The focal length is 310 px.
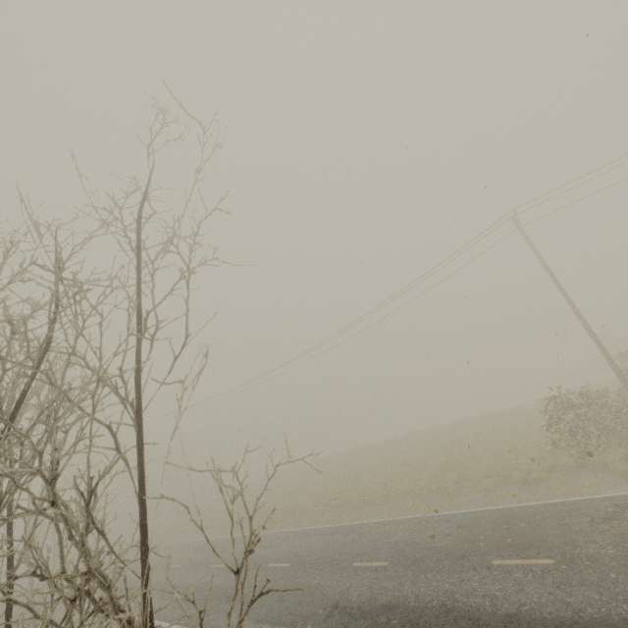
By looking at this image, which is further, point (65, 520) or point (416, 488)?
point (416, 488)

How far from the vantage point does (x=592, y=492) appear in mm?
10586

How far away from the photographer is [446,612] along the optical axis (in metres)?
7.50

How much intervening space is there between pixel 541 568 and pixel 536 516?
9.18ft

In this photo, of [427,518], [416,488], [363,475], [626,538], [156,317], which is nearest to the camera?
[156,317]

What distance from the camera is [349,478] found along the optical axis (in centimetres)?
2417

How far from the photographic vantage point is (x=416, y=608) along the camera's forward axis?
8008mm

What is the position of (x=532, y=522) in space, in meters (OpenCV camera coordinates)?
(6.78, 6.47, 9.75)

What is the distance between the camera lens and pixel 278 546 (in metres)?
16.1

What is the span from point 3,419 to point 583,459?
1836cm

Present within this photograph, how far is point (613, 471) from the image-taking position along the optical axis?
36.9 feet

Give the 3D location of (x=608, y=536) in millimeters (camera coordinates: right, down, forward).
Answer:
(7406, 5582, 7887)

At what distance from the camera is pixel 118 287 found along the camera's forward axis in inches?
211

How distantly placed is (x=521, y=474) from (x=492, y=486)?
4.96 feet

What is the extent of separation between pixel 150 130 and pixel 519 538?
14.2 m

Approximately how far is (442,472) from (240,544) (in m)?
12.7

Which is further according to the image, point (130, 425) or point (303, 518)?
point (303, 518)

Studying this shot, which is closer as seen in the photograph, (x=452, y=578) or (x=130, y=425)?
(x=130, y=425)

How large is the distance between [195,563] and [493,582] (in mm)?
17315

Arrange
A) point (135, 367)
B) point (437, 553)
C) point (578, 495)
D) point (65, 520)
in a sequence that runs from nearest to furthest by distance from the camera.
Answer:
point (65, 520) → point (135, 367) → point (437, 553) → point (578, 495)

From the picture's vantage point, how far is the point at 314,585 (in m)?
11.0
